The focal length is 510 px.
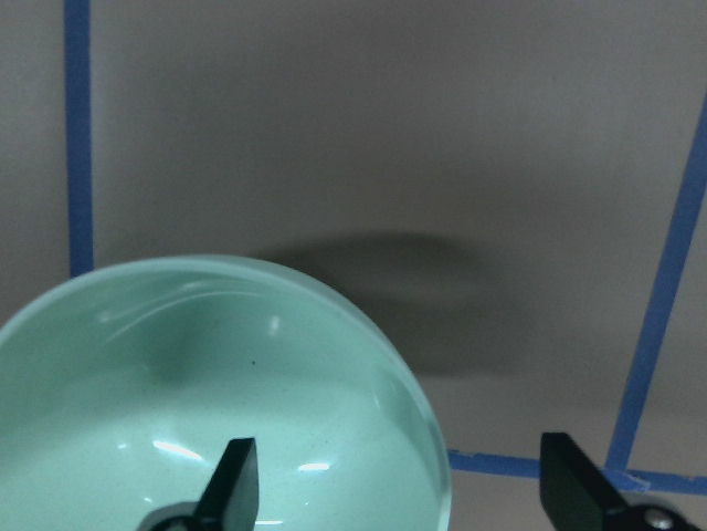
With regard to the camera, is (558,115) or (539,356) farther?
(539,356)

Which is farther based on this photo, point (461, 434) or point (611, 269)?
point (461, 434)

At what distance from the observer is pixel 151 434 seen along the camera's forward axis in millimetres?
210

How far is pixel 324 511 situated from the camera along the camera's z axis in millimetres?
208

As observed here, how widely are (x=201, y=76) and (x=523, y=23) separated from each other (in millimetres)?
119

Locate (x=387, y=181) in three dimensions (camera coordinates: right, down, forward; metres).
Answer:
(0.012, -0.033, 0.198)

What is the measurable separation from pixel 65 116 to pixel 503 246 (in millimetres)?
177

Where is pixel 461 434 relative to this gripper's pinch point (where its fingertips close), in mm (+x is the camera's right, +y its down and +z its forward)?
(33, 15, 63)

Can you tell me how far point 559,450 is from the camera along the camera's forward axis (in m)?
0.136

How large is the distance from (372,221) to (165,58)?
9.9 centimetres

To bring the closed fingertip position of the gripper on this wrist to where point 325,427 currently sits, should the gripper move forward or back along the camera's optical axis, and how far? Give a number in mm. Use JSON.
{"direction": "forward", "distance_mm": 55}

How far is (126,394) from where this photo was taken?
7.97 inches

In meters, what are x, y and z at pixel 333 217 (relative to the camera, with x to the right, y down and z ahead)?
(-0.009, -0.020, 0.202)

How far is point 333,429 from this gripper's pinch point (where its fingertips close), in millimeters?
60

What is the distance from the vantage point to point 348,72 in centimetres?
18.9

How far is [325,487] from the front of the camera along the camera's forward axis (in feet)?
0.692

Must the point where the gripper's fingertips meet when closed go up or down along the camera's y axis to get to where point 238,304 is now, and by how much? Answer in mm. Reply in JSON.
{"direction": "up", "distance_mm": 42}

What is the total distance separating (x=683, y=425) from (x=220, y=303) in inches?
7.97

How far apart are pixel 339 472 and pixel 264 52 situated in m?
0.167

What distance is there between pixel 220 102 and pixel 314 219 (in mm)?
56

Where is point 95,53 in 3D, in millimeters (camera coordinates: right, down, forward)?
(-97, -80, 191)

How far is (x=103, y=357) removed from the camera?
0.630 feet

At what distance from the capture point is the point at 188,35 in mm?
188

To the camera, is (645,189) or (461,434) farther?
(461,434)

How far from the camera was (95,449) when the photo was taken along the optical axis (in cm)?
19.8
